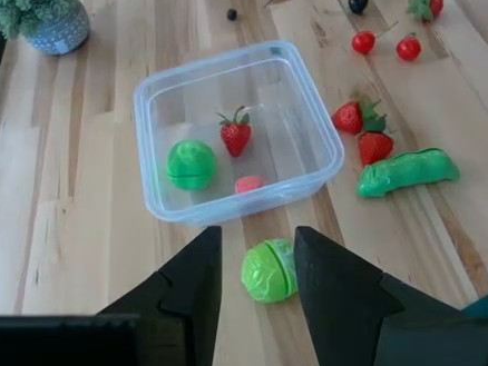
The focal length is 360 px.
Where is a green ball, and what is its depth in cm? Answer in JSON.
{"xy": [191, 157], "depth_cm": 34.9}
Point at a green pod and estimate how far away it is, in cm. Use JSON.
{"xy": [421, 167], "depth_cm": 32.1}
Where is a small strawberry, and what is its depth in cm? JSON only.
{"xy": [426, 1], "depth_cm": 44.0}
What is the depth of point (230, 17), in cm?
51.1
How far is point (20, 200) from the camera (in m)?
0.413
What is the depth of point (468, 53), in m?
0.415
